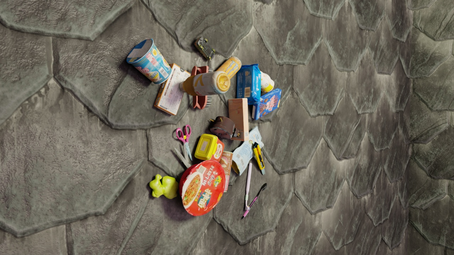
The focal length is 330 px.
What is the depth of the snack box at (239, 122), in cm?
121.3
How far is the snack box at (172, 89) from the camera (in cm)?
105.1
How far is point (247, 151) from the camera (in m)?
1.267
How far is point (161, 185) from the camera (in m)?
1.026
